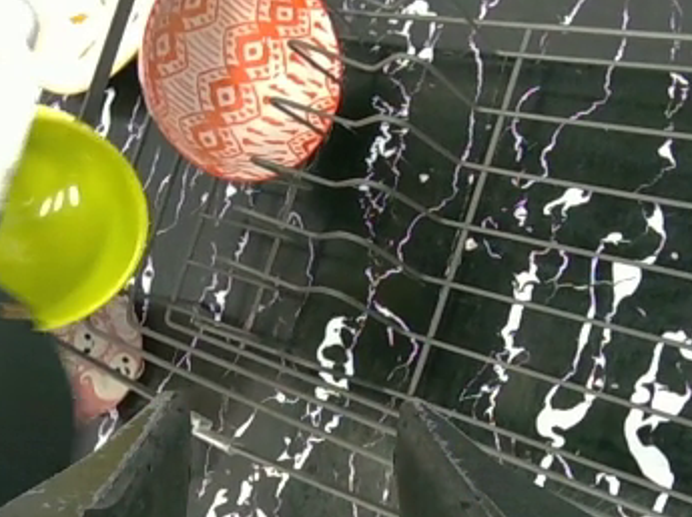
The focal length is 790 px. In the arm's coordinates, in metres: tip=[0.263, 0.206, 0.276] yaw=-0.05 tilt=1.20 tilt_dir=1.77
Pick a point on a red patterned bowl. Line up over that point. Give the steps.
Red patterned bowl: pixel (217, 59)
Where the gripper would land: (602, 471)
Gap right in the image ≈ -0.172 m
Gap up in the image ≈ 0.237 m
Image right, in the arm's axes = (cos(yaw), sin(yaw)) = (cos(-0.05), sin(-0.05)) = (0.999, -0.050)
Image up, in the arm's axes = (-sin(yaw), cos(yaw)) = (0.050, 0.999)
Move = gap right × image right + gap up × image up = -0.172 × (0.999, -0.050) + 0.237 × (0.050, 0.999) = (-0.160, 0.245) m
New position = tip + move = (0.263, 0.206) + (-0.160, 0.245) = (0.103, 0.451) m
Length of the move = √((-0.160)² + 0.245²) = 0.293 m
Lined up before the move (within 0.02 m)? 0.293 ≥ 0.02, so no
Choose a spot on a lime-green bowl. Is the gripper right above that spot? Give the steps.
Lime-green bowl: pixel (71, 235)
Where the gripper would land: (602, 471)
Gap right in the image ≈ -0.200 m
Gap up in the image ≈ 0.113 m
Image right, in the arm's axes = (cos(yaw), sin(yaw)) = (cos(-0.05), sin(-0.05)) = (0.999, -0.050)
Image up, in the arm's axes = (-sin(yaw), cos(yaw)) = (0.050, 0.999)
Move = gap right × image right + gap up × image up = -0.200 × (0.999, -0.050) + 0.113 × (0.050, 0.999) = (-0.194, 0.123) m
New position = tip + move = (0.263, 0.206) + (-0.194, 0.123) = (0.069, 0.329) m
Length of the move = √((-0.194)² + 0.123²) = 0.230 m
Lined up (within 0.02 m)? 0.230 ≥ 0.02, so no
